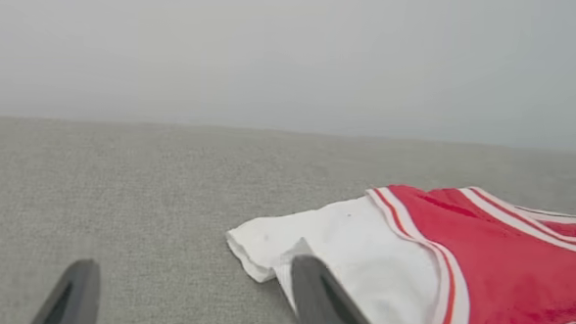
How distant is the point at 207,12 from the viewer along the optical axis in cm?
53.7

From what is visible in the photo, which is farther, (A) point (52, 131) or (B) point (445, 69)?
(B) point (445, 69)

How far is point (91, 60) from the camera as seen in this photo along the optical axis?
0.530 metres

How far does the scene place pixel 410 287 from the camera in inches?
10.37

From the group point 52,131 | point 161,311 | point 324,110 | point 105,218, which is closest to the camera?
point 161,311

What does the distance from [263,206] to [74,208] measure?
0.130 meters

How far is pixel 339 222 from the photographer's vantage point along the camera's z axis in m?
0.321

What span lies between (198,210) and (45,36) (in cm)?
32.3

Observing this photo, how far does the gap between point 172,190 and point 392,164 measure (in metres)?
0.179

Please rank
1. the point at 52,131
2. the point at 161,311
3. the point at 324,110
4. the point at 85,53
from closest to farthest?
the point at 161,311
the point at 52,131
the point at 85,53
the point at 324,110

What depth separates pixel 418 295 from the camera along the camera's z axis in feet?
0.855

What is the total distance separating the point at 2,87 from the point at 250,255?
413 mm

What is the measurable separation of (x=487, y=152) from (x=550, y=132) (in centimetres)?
35.4

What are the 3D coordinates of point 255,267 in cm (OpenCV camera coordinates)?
(-1.9, 6.3, 28.6)

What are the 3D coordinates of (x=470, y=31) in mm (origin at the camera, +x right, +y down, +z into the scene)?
(213, -153, 630)

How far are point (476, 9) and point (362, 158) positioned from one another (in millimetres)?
307

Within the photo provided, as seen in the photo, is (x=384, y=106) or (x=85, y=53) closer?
(x=85, y=53)

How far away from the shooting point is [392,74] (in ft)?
2.090

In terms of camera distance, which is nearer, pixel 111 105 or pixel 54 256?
pixel 54 256

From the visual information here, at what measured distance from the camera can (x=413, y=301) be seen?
0.258m

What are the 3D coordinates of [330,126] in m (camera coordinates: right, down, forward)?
(0.053, -0.044, 0.656)

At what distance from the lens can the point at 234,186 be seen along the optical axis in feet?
1.160

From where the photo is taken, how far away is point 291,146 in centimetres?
41.3
